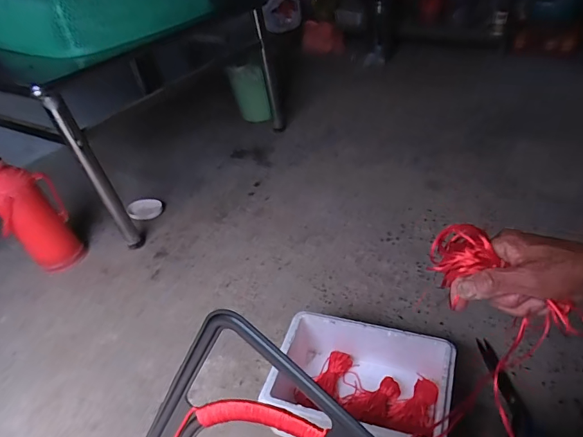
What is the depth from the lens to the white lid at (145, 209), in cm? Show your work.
Edges: (127, 210), (164, 208)
Actual size across the line of sight ≈ 13.3 cm
Apparent size = √((164 − 127)² + (210 − 208)²) = 37 px
Focal length ≈ 400 px
Distance = focal length × actual size / apparent size = 400 × 13.3 / 37 = 143.8 cm
